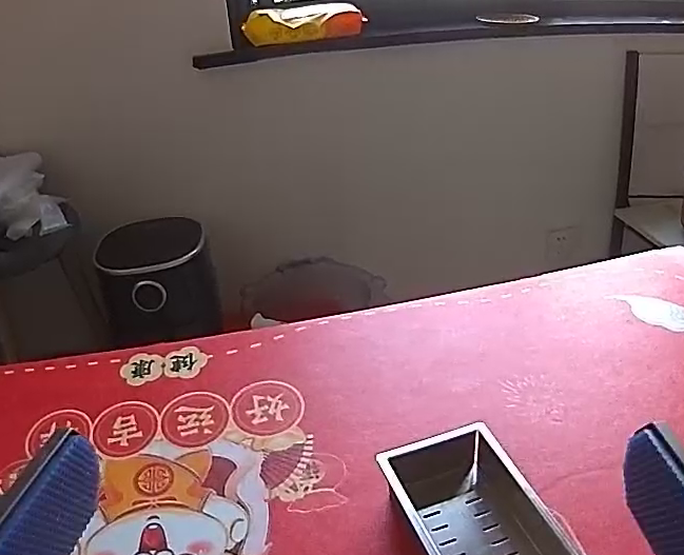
[INFO] camera-to-surface at 132,170 distance: 1.33 meters
[INFO] camera-nearest of the surface at 257,312 and the surface at 134,291: the surface at 134,291
[INFO] depth to the surface at 22,191: 1.12 meters
[INFO] the surface at 488,359/the surface at 45,80 farther from lens: the surface at 45,80
[INFO] the surface at 105,430 z distance from camera: 0.61 meters
